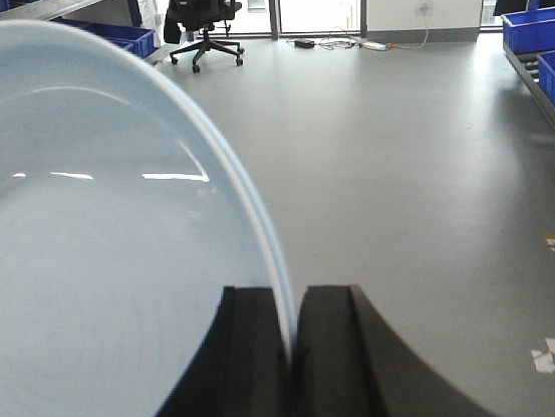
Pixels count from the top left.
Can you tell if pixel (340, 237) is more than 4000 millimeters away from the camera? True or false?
False.
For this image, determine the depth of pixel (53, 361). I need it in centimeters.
It's about 20.3 centimeters away.
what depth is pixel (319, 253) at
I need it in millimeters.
Depth: 1751 millimeters.
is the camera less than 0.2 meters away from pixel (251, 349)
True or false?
True.
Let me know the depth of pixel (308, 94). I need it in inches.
Roughly 125.3 inches from the viewpoint.
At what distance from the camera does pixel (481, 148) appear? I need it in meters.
Close to 2.329 meters.
